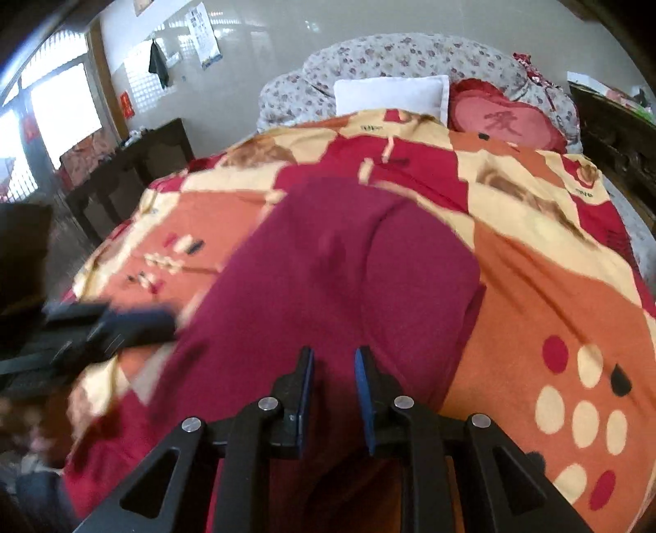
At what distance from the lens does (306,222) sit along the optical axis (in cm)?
19.1

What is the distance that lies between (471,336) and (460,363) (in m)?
0.024

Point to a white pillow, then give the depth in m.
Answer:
(392, 94), 0.635 m

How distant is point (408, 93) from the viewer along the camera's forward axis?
61.3 centimetres

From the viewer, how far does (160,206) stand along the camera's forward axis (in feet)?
1.465

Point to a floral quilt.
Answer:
(410, 53)

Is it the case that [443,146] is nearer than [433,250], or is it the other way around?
[433,250]

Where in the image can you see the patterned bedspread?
(554, 287)

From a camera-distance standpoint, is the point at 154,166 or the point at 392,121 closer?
the point at 392,121

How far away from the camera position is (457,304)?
14.7 cm

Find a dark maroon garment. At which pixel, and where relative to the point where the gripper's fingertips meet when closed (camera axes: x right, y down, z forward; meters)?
(349, 279), offset (0.011, -0.043, 0.032)

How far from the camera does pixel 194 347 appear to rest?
0.146m

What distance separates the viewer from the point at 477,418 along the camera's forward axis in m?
0.063

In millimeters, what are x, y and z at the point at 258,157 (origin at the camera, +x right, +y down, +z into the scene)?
(-152, -281, 470)

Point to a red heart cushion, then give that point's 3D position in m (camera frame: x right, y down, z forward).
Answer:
(504,119), at (0.529, -0.517, 0.496)

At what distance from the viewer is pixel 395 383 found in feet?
0.283

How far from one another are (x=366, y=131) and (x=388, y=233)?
413 mm

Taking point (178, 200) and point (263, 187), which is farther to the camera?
point (178, 200)

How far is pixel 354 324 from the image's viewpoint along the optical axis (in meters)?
0.146

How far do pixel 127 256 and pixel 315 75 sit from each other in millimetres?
933

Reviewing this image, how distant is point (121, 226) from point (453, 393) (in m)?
0.723

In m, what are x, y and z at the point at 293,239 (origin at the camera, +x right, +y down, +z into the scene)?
(-0.027, -0.037, 0.181)
